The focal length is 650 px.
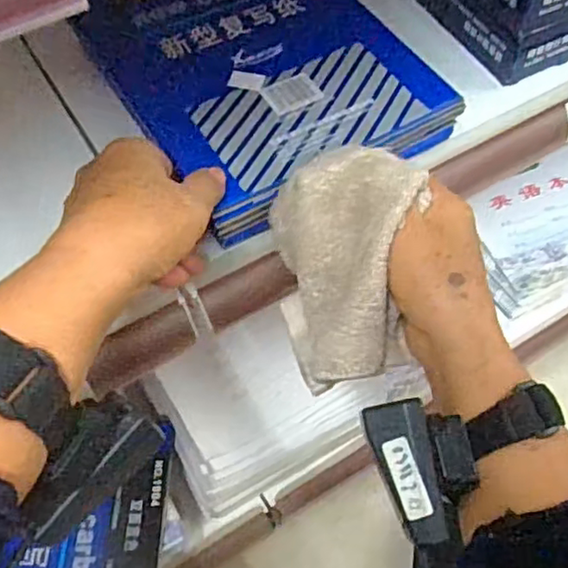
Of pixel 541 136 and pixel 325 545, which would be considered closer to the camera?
pixel 541 136

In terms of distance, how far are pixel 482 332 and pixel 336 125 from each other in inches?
7.08

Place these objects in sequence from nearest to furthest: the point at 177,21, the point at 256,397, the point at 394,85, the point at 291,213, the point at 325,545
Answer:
the point at 291,213 < the point at 394,85 < the point at 177,21 < the point at 256,397 < the point at 325,545

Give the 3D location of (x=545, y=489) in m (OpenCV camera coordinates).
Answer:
(0.120, 0.094, 0.287)

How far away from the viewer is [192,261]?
0.389 meters

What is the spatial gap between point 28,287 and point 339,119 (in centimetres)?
23.8

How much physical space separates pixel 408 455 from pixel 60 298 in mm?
171

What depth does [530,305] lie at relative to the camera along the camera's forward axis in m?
0.743

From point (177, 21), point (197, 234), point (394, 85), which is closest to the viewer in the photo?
point (197, 234)

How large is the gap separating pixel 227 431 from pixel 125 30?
0.338m

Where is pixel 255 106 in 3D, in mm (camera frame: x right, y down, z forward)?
(-19, -119, 440)

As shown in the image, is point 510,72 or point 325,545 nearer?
point 510,72

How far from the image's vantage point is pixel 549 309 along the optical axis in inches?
29.64

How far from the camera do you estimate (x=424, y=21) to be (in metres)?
0.568

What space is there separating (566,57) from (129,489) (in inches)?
20.42

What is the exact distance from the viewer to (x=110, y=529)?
0.559 metres

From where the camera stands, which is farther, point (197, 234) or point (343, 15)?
point (343, 15)

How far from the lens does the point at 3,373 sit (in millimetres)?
249

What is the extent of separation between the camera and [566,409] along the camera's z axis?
85.8cm

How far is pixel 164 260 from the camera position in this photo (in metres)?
0.317

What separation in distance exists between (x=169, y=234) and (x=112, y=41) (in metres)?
0.233

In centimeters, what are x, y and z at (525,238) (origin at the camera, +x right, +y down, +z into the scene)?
(27.7, -5.2, 73.3)

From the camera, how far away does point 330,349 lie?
1.181 feet
